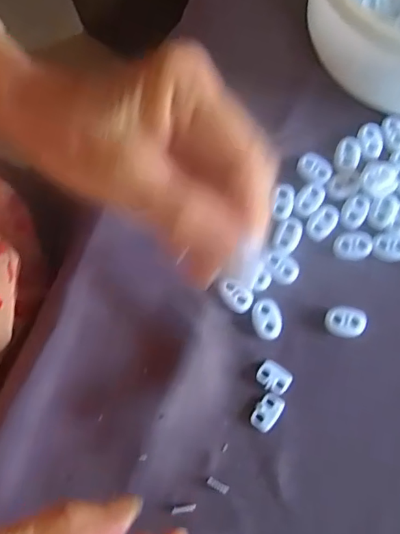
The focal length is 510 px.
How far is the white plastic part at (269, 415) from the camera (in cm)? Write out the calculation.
Edge pixels: (278, 395), (256, 429)
True span ~ 2.2 cm
Span in pixels = sqrt((278 - 256)**2 + (429 - 395)**2) = 40 px
Depth = focal length * true span / span in pixels = 510 * 2.2 / 40 = 28.1 cm
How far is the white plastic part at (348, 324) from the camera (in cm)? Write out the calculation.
Edge pixels: (324, 322), (367, 322)
True span ~ 2.5 cm
Span in pixels = 367 - 324 = 43 px
Depth = focal length * true span / span in pixels = 510 * 2.5 / 43 = 29.7 cm
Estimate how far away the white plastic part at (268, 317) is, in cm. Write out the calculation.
Edge pixels: (266, 298), (266, 340)
True span ~ 2.4 cm
Span in pixels = 340 - 298 = 42 px
Depth = focal length * true span / span in pixels = 510 * 2.4 / 42 = 29.1 cm
